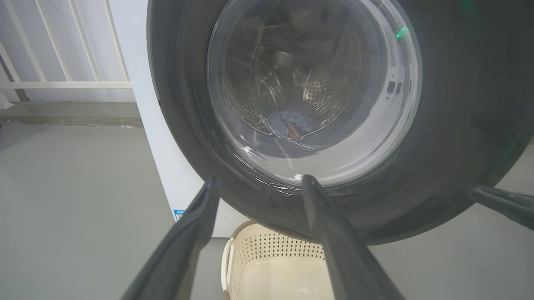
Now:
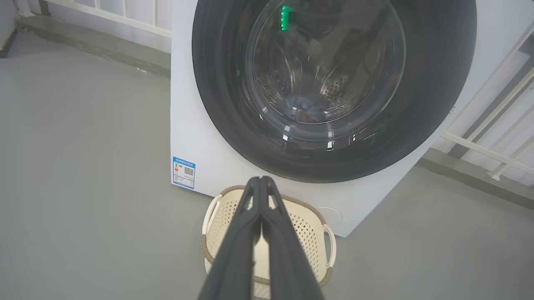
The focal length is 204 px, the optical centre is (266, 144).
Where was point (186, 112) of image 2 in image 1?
[171, 161]
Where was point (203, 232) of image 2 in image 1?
[224, 288]
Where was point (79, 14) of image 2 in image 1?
[55, 91]
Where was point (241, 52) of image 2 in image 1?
[206, 86]
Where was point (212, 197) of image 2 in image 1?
[226, 237]
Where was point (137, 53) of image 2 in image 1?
[118, 111]
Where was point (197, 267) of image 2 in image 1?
out of view
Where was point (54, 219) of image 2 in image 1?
out of view
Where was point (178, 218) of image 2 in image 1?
[197, 272]
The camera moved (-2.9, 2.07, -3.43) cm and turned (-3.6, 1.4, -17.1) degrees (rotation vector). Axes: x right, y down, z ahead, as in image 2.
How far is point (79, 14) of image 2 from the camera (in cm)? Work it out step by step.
Match in image 1: (55, 91)
Lens distortion: too large to triangulate
Depth ≈ 107.3 cm
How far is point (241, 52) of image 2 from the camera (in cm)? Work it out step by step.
Match in image 1: (206, 86)
Lens distortion: small
Without the rotation = (206, 86) rotated by (3.6, -1.4, 17.1) degrees = (221, 55)
Shift in x = 221 − 241 = -20 px
Pixels from centre = 221 − 266 = -45 px
Depth = (focal length × move right − pixels from centre × move ahead) ÷ shift = (204 × (-2.9) − (-45) × (-3.43)) ÷ (-20) = (-591.6 − 154.35) ÷ (-20) = -745.95 ÷ (-20) = 37.3 cm
